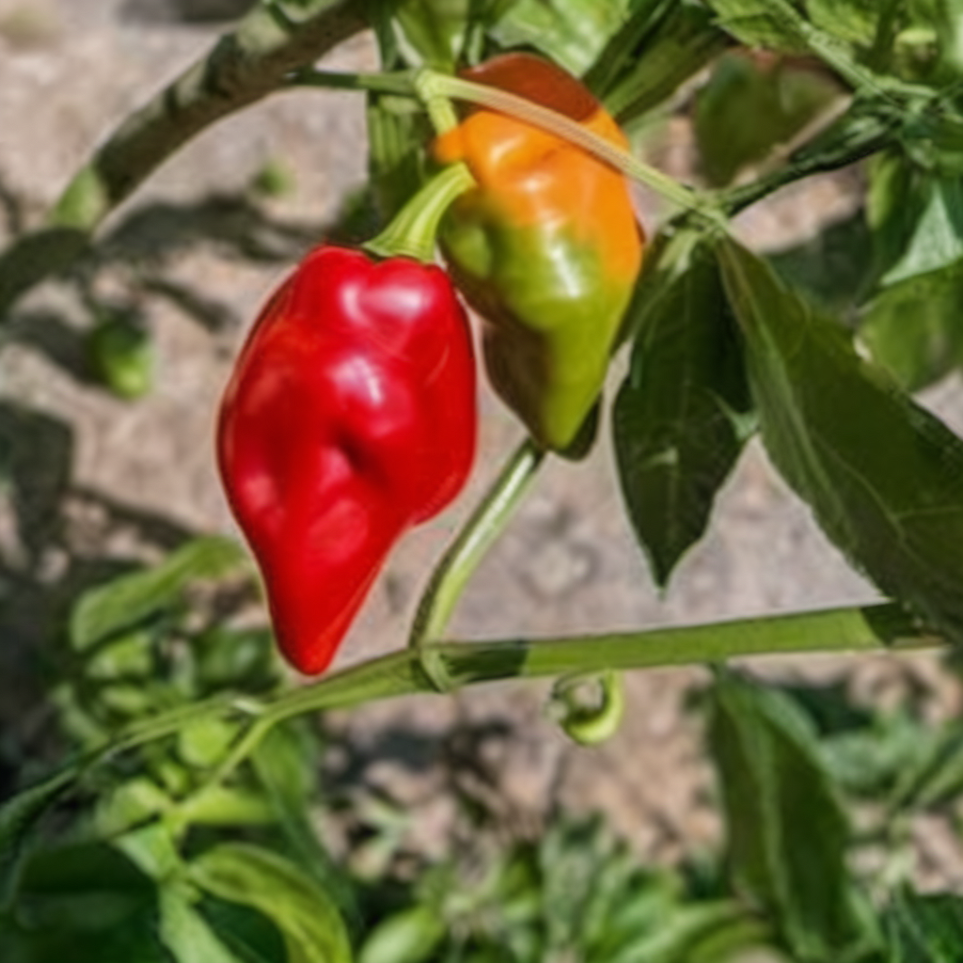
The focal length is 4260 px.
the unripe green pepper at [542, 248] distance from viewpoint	0.57 m
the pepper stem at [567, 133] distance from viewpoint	0.56 m
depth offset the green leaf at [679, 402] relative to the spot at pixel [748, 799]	-0.10 m
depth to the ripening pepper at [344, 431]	0.56 m
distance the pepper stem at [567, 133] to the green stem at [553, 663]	0.08 m
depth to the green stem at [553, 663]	0.59 m
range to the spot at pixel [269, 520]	0.57 m
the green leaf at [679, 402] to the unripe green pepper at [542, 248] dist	0.04 m
